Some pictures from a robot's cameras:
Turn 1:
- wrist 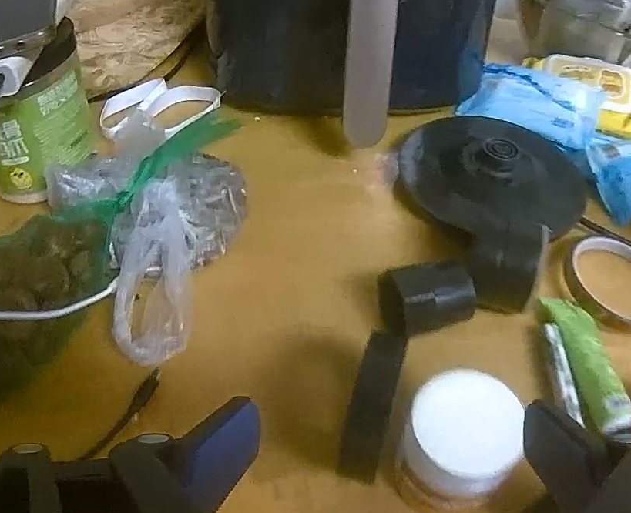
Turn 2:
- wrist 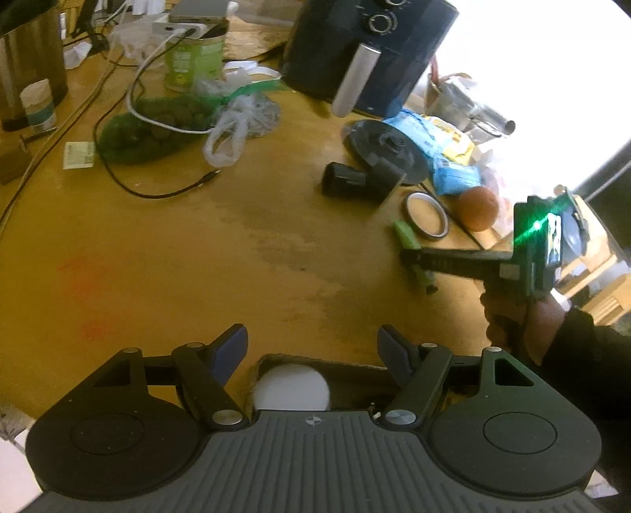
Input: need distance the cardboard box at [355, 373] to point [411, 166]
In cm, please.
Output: Approx. 31.9 cm.
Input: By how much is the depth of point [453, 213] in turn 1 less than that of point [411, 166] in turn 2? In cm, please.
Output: 8.8 cm.
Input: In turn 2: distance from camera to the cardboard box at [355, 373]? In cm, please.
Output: Approx. 22.3 cm.
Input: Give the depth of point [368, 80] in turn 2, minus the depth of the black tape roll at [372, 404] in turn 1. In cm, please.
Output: 15.3 cm.
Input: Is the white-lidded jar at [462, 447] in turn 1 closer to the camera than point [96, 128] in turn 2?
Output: Yep.
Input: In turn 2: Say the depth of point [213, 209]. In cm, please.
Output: Approx. 27.9 cm.
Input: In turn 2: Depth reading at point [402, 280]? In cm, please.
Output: Approx. 32.8 cm.
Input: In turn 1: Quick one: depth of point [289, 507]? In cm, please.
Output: Approx. 23.8 cm.
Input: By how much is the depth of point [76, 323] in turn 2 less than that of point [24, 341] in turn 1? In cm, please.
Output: 8.3 cm.
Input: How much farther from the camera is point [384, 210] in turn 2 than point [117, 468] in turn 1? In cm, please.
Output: 27.6 cm.
